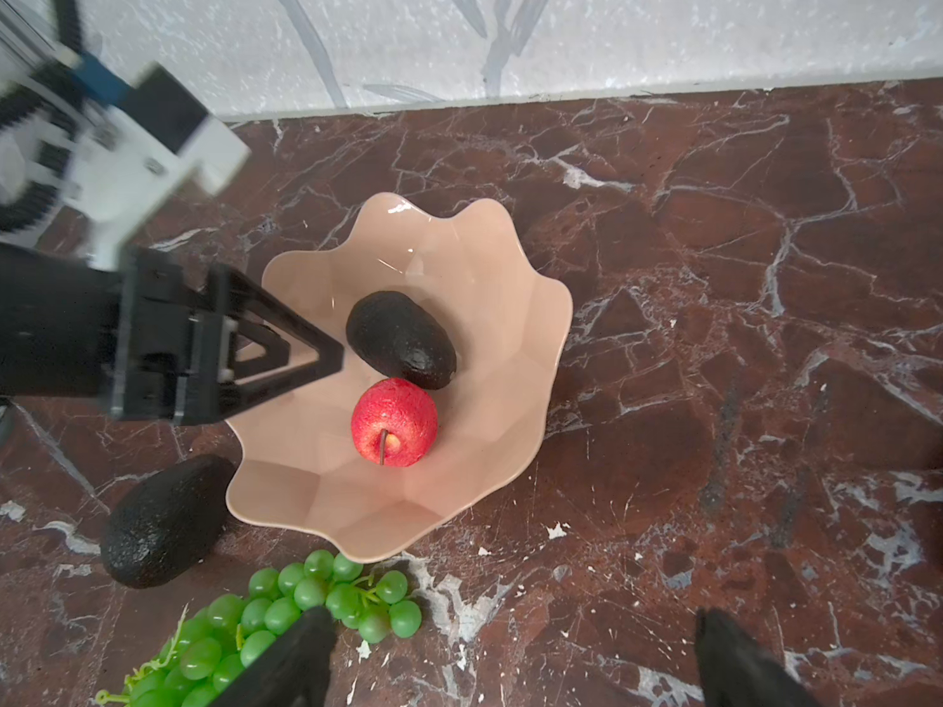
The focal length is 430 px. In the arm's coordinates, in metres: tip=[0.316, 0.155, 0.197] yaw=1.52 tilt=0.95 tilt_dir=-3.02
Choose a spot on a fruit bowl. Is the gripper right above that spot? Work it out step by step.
Fruit bowl: pixel (305, 484)
Going straight down, the gripper lands at: (576, 616)
Error right in the picture ≈ -0.172 m
Error up in the picture ≈ 0.075 m
Picture right, in the arm's axes = (cos(yaw), sin(yaw)) = (cos(1.52), sin(1.52)) = (0.051, 0.999)
Picture up, in the arm's axes = (-sin(yaw), cos(yaw)) = (-0.999, 0.051)
Move = error right × picture right + error up × picture up = -0.172 × (0.051, 0.999) + 0.075 × (-0.999, 0.051) = (-0.084, -0.168) m
New position = tip + move = (0.316, 0.155) + (-0.084, -0.168) = (0.232, -0.013) m
Length of the move = √((-0.084)² + (-0.168)²) = 0.188 m
Lined up (within 0.02 m)? 0.188 ≥ 0.02, so no
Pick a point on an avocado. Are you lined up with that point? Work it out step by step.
Avocado: pixel (398, 339)
Going straight down, the gripper lands at: (576, 616)
Error right in the picture ≈ -0.105 m
Error up in the picture ≈ 0.162 m
Picture right, in the arm's axes = (cos(yaw), sin(yaw)) = (cos(1.52), sin(1.52)) = (0.051, 0.999)
Picture up, in the arm's axes = (-sin(yaw), cos(yaw)) = (-0.999, 0.051)
Move = error right × picture right + error up × picture up = -0.105 × (0.051, 0.999) + 0.162 × (-0.999, 0.051) = (-0.167, -0.097) m
New position = tip + move = (0.316, 0.155) + (-0.167, -0.097) = (0.149, 0.058) m
Length of the move = √((-0.167)² + (-0.097)²) = 0.193 m
Lined up (within 0.02 m)? 0.193 ≥ 0.02, so no
